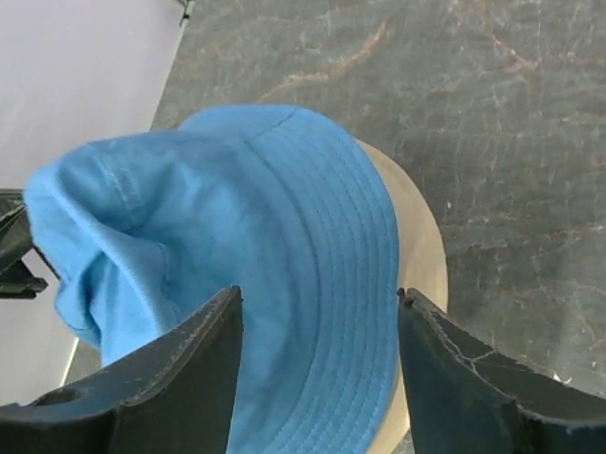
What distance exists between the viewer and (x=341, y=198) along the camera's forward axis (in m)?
0.27

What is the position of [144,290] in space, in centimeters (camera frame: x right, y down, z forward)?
(-6.2, 2.5, 20.5)

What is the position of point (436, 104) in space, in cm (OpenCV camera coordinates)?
(11.9, -10.9, 45.8)

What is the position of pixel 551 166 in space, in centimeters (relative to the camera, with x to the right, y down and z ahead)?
(18.8, -4.6, 38.2)

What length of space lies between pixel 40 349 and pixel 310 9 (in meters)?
0.60

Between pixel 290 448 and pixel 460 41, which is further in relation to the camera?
pixel 460 41

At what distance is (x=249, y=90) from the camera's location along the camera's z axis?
0.62m

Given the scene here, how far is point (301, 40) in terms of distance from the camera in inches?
23.08

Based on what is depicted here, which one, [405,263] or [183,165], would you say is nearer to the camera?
[183,165]

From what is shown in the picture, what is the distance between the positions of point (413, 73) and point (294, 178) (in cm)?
27.0

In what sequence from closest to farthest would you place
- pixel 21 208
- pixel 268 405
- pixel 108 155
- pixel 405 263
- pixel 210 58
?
pixel 108 155 → pixel 268 405 → pixel 405 263 → pixel 21 208 → pixel 210 58

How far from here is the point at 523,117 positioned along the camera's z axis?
1.330 feet

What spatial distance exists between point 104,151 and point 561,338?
31.3 cm

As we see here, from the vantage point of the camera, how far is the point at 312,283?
0.25m

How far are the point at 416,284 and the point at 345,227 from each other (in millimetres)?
60

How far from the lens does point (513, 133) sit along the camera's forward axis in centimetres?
40.7

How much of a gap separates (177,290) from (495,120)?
1.017ft

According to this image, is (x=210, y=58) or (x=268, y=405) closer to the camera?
(x=268, y=405)

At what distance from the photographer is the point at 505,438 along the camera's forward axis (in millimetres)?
60

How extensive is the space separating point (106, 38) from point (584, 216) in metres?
0.66

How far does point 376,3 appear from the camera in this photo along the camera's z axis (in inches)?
20.92

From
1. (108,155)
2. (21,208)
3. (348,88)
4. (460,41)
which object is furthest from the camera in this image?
(348,88)

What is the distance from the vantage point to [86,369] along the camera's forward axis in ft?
2.26
